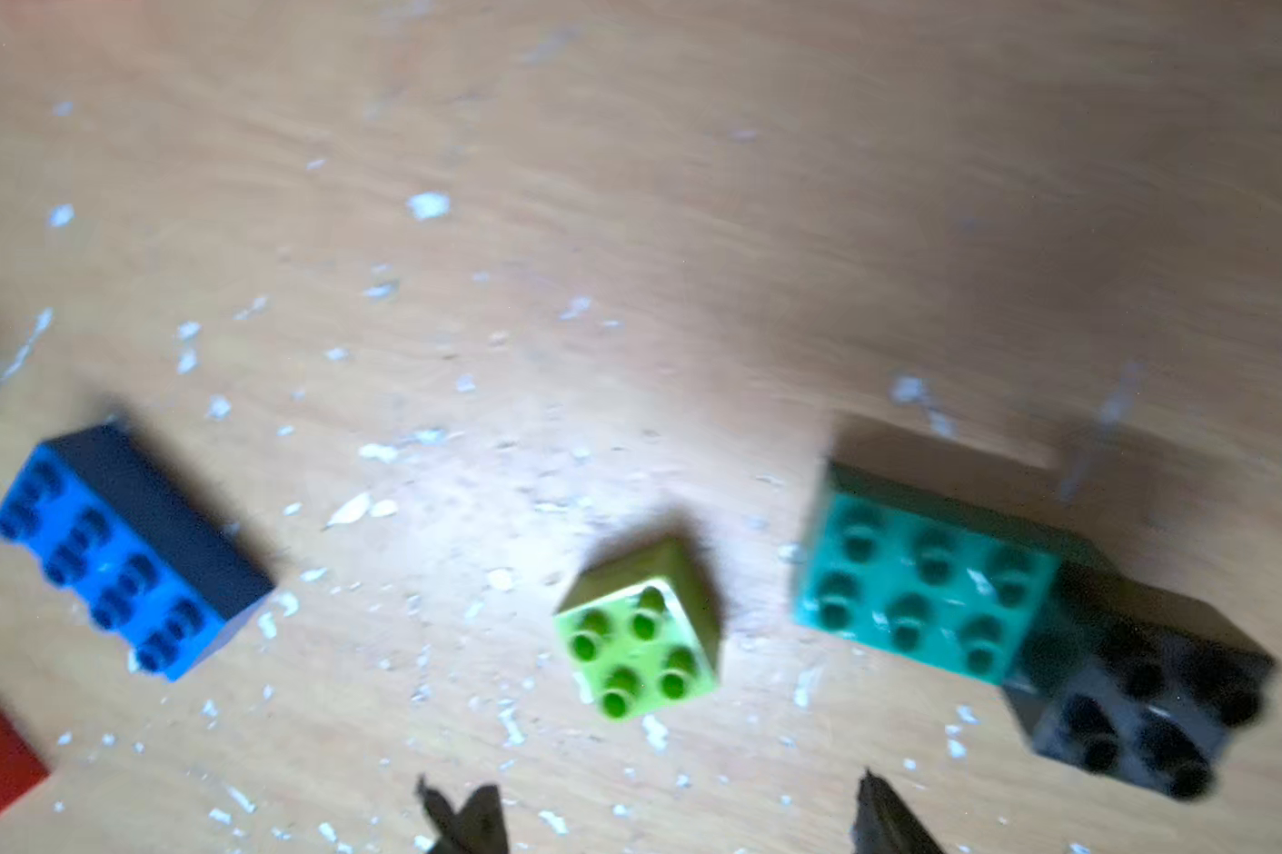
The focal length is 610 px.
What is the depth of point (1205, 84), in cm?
11.2
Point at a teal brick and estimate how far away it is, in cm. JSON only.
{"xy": [929, 572], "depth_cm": 12.8}
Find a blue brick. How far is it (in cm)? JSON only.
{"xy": [118, 538], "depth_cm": 16.2}
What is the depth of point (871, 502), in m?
0.129
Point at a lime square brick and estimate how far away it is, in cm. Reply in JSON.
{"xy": [639, 625], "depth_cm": 14.3}
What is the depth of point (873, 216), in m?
0.127
